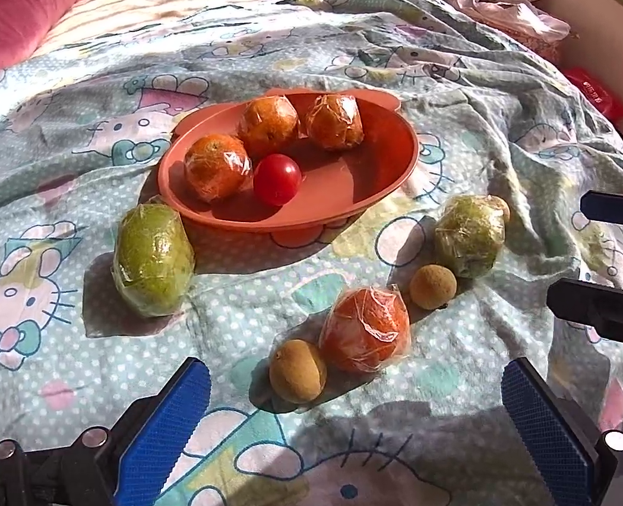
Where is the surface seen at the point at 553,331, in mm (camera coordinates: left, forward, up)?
(-127, 159, -41)

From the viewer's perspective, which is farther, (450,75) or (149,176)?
(450,75)

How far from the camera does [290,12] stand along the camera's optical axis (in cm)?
42.3

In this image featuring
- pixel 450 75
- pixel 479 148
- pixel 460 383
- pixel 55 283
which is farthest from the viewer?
pixel 450 75

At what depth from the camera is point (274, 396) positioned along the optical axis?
0.150m

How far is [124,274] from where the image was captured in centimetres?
14.6

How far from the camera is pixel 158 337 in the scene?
0.529ft

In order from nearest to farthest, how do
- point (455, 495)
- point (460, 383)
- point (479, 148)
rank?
point (455, 495) → point (460, 383) → point (479, 148)

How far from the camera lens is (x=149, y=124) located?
241mm

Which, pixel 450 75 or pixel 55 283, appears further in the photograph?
pixel 450 75

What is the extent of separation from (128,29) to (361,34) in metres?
0.333

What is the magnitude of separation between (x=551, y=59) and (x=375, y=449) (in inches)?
59.52

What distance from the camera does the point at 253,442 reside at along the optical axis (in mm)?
138

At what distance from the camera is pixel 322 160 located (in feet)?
0.773

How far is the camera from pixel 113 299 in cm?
17.0

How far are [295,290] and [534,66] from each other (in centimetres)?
37.8

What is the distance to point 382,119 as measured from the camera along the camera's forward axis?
23.1cm

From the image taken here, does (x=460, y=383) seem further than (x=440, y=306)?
No

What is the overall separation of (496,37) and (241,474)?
0.522 m

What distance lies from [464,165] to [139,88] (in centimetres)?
26.3

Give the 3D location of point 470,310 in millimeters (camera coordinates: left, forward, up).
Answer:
(-82, 176, -30)

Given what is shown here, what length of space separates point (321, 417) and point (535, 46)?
142.9 cm

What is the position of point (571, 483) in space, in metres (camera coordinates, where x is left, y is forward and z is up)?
(-0.056, 0.054, -0.052)
